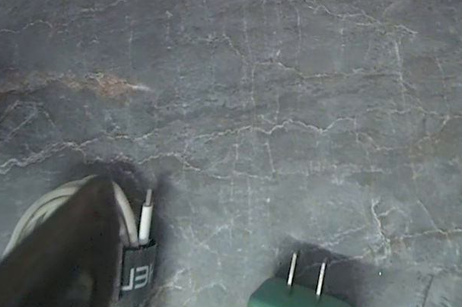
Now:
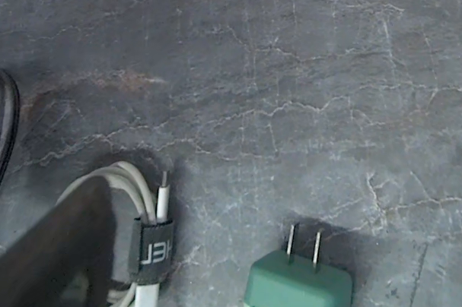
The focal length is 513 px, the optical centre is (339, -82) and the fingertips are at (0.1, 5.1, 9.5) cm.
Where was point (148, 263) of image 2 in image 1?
[129, 289]
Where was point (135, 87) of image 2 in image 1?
[115, 93]
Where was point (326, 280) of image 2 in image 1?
out of view
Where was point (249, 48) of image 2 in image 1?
[247, 60]
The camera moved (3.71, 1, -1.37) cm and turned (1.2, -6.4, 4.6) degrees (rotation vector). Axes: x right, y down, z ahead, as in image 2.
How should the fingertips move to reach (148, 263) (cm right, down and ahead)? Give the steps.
In image 1: (129, 289)
Lens distortion: small
Without the rotation = (129, 289) rotated by (-1.2, 6.4, -4.6) degrees = (220, 305)
Parallax in x = 220 - 148 = 72 px
Pixels from centre = 220 - 339 = -119 px
Depth = (focal length * move right - pixels from centre * move ahead) / parallax = (513 * 3.71 - (-119) * (-1.37)) / 72 = (1903.23 - 163.03) / 72 = 1740.2 / 72 = 24.2 cm
Right of the camera ~ -9.1 cm
Down from the camera ~ 15.3 cm
From the fingertips = (right, down, depth) - fingertips = (-9.1, 15.3, 24.2) - (0.1, 5.1, 9.5) = (-9.2, 10.2, 14.7) cm
Would closing now pinch that exact spot? no
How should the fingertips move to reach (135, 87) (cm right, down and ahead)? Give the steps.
In image 1: (115, 93)
Lens distortion: small
Without the rotation = (115, 93) rotated by (-1.2, 6.4, -4.6) degrees = (193, 113)
Parallax in x = 193 - 135 = 58 px
Pixels from centre = 193 - 339 = -146 px
Depth = (focal length * move right - pixels from centre * move ahead) / parallax = (513 * 3.71 - (-146) * (-1.37)) / 58 = (1903.23 - 200.02) / 58 = 1703.21 / 58 = 29.4 cm
Right of the camera ~ -11.7 cm
Down from the camera ~ 9.0 cm
From the fingertips = (right, down, depth) - fingertips = (-11.7, 9.0, 29.4) - (0.1, 5.1, 9.5) = (-11.8, 3.9, 19.9) cm
Would closing now pinch that exact spot? no
